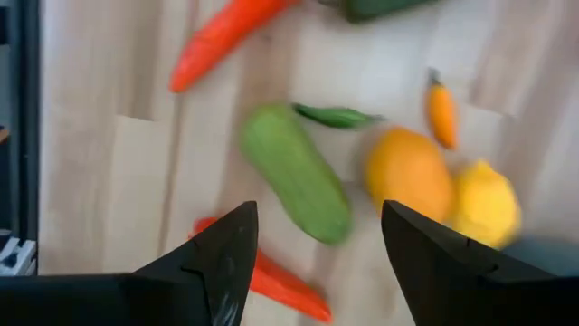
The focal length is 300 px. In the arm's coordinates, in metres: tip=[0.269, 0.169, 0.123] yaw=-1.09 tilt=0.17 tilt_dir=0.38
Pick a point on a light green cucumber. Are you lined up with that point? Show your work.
Light green cucumber: pixel (294, 172)
Going straight down, the gripper lands at: (307, 166)
Offset right in the image ≈ -0.009 m
Offset up in the image ≈ -0.003 m
Image right, in the arm's axes = (cos(yaw), sin(yaw)) = (cos(-1.09), sin(-1.09)) = (0.462, -0.887)
Image up, in the arm's axes = (-sin(yaw), cos(yaw)) = (0.887, 0.462)
Move = offset right * image right + offset up * image up = -0.009 * (0.462, -0.887) + (-0.003) * (0.887, 0.462) = (-0.007, 0.007) m
Goal = tip + move = (0.269, 0.169) + (-0.007, 0.007) = (0.262, 0.176) m
Length of the move = sqrt((-0.007)^2 + 0.007^2) = 0.010 m
Lined up (within 0.02 m)? 0.010 < 0.02, so yes
